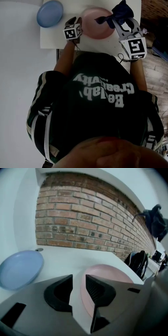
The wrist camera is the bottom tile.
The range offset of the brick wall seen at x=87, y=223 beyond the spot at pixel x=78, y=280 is 0.183 metres.
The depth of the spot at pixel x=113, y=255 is 0.507 metres.
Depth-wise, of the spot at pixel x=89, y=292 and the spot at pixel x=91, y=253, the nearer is the spot at pixel x=89, y=292.
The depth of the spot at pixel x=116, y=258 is 0.454 metres.
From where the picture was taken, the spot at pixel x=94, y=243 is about 0.471 metres away.
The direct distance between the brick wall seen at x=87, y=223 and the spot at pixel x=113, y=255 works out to 0.423 metres.
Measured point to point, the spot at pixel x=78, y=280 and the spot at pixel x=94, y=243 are 0.368 metres apart.
